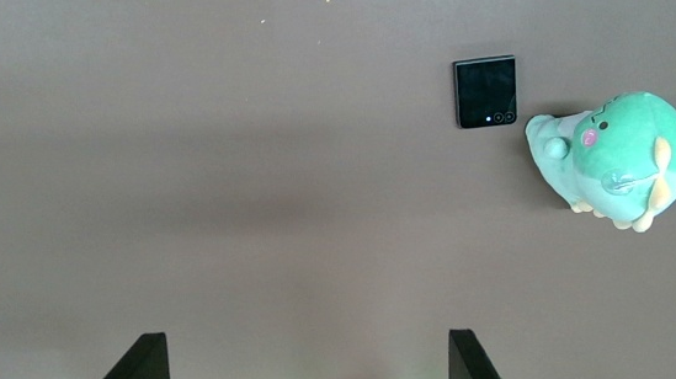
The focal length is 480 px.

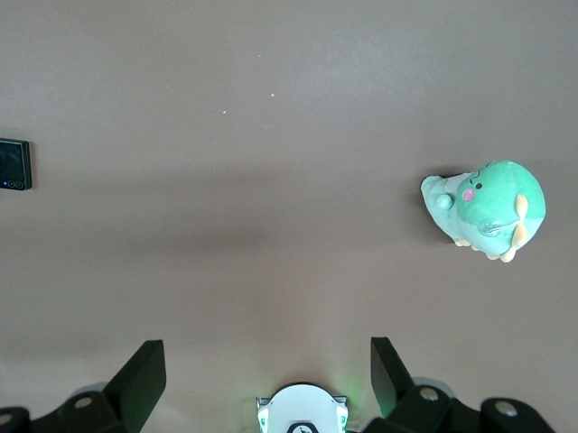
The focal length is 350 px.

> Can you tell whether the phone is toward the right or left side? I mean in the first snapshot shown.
right
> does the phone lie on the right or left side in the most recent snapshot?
left
